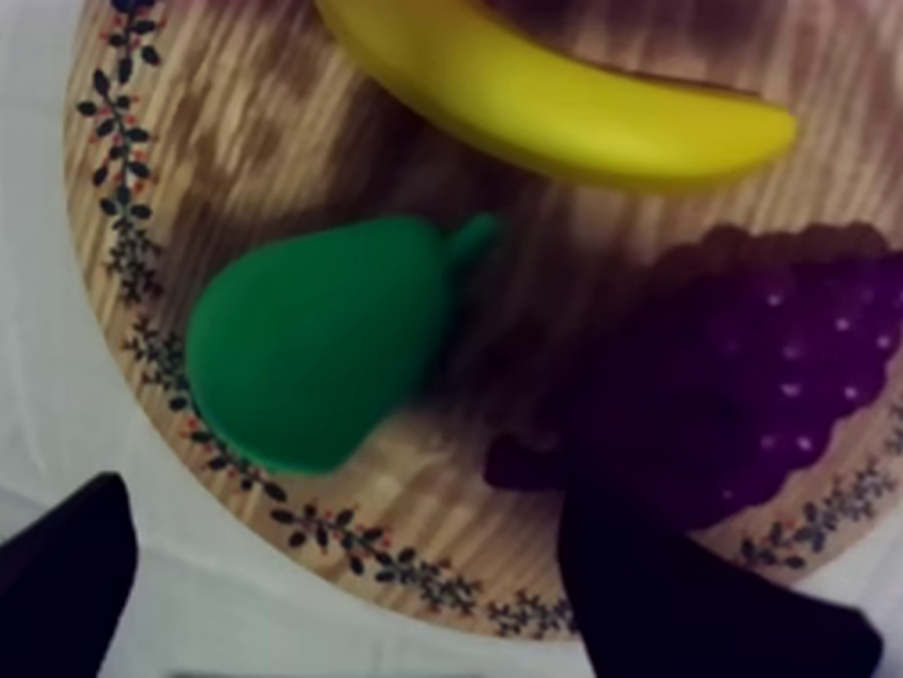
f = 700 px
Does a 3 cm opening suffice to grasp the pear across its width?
no

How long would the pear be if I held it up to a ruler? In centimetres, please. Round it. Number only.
8

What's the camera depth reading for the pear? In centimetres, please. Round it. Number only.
17

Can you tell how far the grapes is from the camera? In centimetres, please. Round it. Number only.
14

